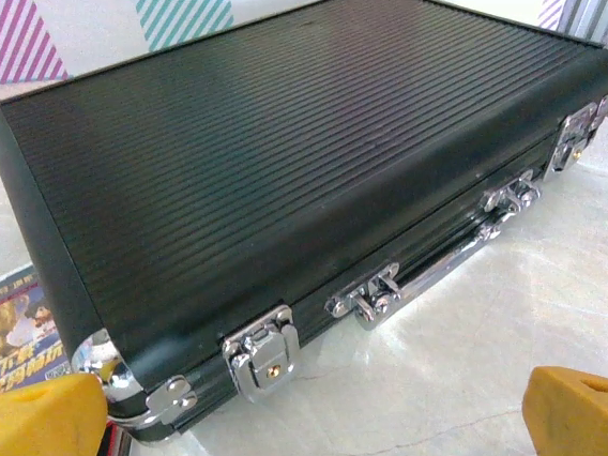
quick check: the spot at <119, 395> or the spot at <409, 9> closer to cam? The spot at <119, 395>
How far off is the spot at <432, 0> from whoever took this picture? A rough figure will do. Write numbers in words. Thirty centimetres
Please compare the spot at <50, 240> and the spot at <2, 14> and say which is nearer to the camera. The spot at <50, 240>
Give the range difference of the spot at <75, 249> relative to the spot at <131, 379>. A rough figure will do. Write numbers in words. Three centimetres
